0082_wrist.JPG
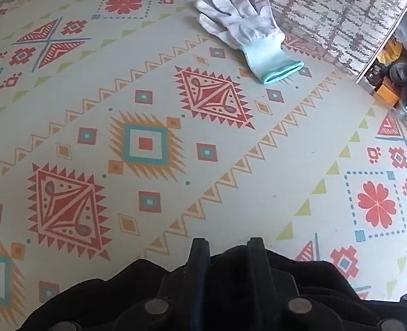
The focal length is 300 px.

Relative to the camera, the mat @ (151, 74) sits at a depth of 32 cm.
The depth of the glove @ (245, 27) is 36 cm.
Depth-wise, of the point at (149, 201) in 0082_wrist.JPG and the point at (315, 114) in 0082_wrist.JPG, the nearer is the point at (149, 201) in 0082_wrist.JPG.
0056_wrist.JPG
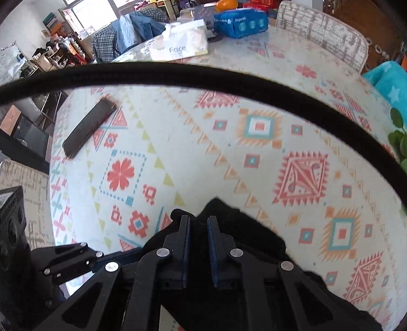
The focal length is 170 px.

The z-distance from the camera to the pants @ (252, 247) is 15 cm.
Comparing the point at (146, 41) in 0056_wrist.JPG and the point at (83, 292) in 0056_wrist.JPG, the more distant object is the point at (146, 41) in 0056_wrist.JPG.
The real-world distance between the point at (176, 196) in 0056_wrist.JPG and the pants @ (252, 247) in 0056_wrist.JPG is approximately 11 cm.
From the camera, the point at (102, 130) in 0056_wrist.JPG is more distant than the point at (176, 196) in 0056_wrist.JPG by 9 cm.
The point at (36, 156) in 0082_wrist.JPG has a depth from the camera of 26 cm.
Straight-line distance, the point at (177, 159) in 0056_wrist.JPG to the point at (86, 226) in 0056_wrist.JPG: 19 cm.
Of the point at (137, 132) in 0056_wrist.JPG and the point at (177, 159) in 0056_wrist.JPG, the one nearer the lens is the point at (177, 159) in 0056_wrist.JPG.
